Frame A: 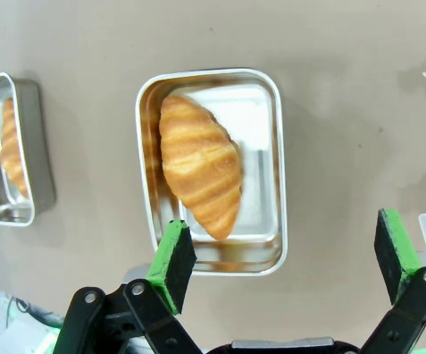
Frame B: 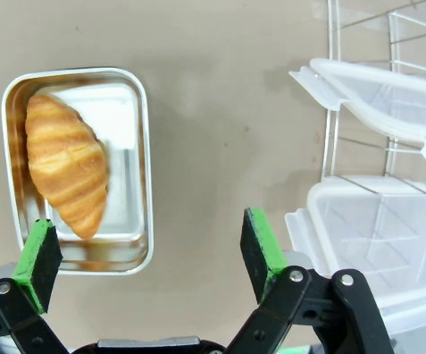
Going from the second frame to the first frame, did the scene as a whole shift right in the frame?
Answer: Yes
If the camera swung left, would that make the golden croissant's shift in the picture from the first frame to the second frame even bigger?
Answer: No
